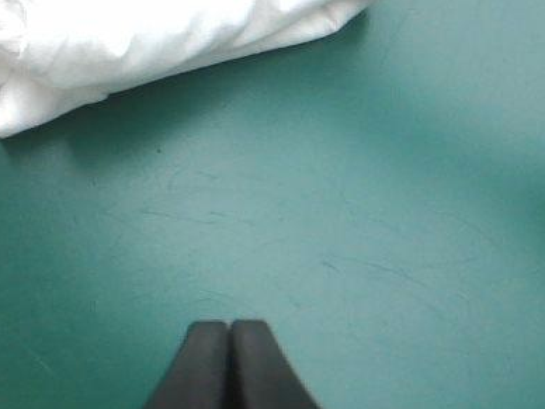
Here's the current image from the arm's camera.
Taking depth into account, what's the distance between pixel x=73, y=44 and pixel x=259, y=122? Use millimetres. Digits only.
96
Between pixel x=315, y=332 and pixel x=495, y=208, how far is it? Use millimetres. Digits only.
107
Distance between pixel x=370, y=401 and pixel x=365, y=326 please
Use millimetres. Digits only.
33
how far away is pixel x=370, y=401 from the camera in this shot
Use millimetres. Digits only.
320
